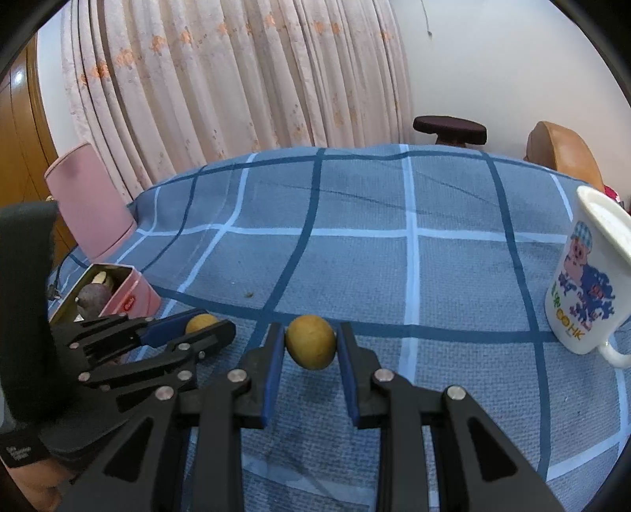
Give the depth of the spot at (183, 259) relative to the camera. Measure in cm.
About 26.3 centimetres

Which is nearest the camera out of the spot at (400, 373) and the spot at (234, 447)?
The spot at (234, 447)

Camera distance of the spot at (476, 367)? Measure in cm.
About 11.2 centimetres

